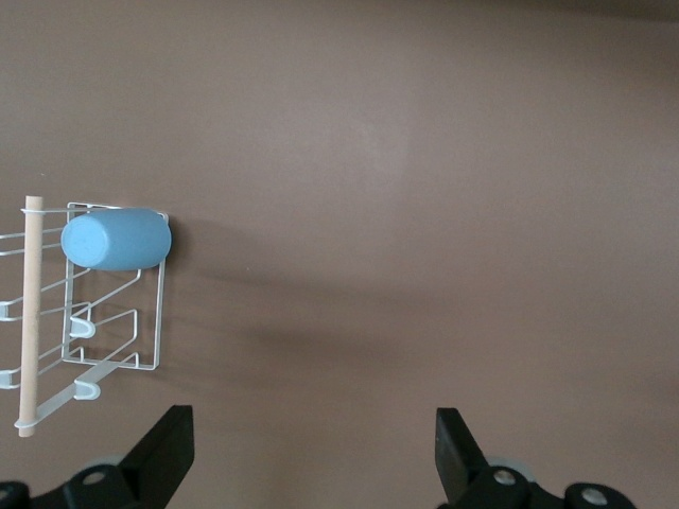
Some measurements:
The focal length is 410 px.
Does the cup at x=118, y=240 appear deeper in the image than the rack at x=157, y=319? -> No.
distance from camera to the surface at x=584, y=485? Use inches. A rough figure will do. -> ~4 in.
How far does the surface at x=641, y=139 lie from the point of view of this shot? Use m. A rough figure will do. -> ~0.57 m.
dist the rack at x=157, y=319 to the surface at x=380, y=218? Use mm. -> ~348 mm.
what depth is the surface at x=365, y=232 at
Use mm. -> ~576 mm.
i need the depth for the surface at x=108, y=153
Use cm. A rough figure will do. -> ~55 cm.
